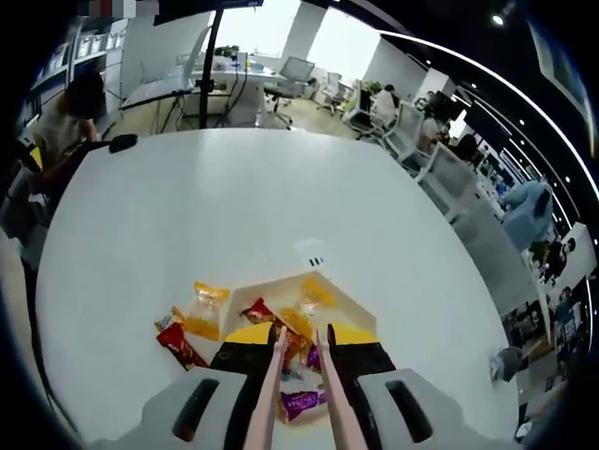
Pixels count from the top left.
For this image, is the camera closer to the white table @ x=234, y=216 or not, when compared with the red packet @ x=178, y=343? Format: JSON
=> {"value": false}
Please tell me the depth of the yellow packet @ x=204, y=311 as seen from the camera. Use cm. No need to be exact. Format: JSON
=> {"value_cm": 21}
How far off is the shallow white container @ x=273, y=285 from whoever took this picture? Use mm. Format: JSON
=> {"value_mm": 245}
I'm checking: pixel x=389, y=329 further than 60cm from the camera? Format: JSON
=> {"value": false}
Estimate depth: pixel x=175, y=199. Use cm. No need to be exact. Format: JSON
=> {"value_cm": 31}
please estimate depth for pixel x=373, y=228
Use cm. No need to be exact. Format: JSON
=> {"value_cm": 43}
